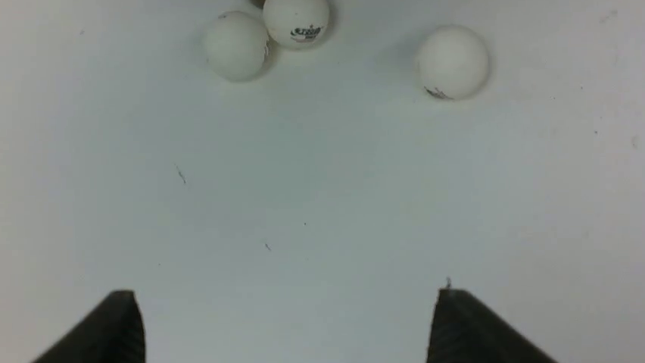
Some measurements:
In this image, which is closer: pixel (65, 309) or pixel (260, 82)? Pixel (65, 309).
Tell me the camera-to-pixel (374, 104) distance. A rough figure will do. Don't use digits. Three hundred ninety-six millimetres.
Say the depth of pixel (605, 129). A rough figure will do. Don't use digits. Three hundred seventy-five millimetres.
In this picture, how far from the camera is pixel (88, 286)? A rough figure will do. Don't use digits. Three hundred sixty-one millimetres.
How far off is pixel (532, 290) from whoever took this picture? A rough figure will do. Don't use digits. Three hundred thirty-eight millimetres.
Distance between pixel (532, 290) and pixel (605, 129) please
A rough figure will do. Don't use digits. One hundred one millimetres.
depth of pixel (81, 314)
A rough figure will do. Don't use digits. Three hundred fifty-four millimetres.
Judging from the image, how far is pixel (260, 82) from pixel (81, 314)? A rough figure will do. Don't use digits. One hundred sixty-eight millimetres.
